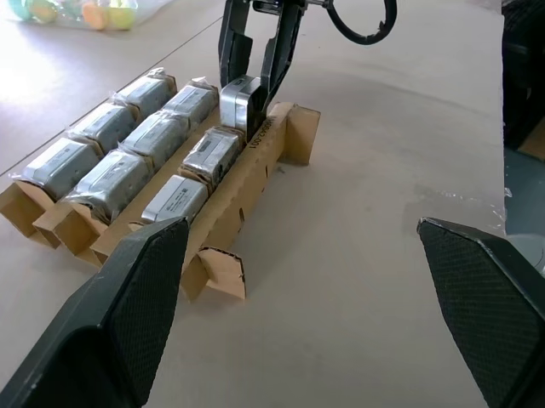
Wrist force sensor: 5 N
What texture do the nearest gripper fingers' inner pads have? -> A fine mesh-like texture
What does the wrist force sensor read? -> The wrist force sensor reads 5 N.
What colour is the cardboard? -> The cardboard is brown.
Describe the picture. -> Silver items, some in clear plastic, sit in rows of cardboard holders on a table while a black gripper reaches in at one of them.
distance camera pixel (226, 168)
Answer in cm. Return JSON. -> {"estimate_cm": 23.3}
How far is the stored cameras located at (114, 174) from me, looking through this camera (cm)? Return JSON. -> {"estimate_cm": 20.7}
